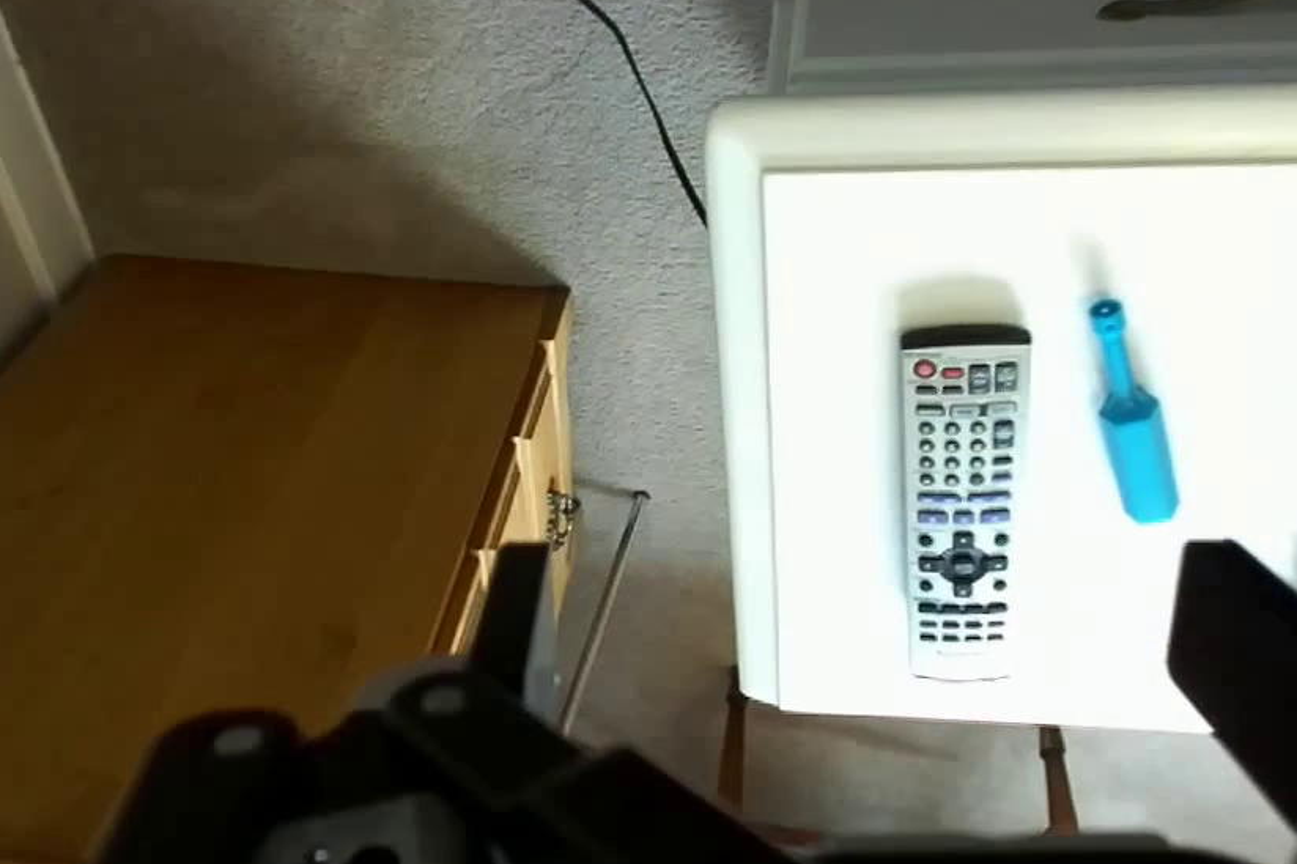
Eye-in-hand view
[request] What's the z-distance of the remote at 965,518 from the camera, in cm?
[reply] The remote at 965,518 sits about 49.6 cm away.
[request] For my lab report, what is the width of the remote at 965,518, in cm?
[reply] Just about 4.5 cm.
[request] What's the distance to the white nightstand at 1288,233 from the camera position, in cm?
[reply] About 41.5 cm from the camera.
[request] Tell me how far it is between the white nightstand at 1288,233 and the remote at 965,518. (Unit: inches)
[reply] approx 6.5 in
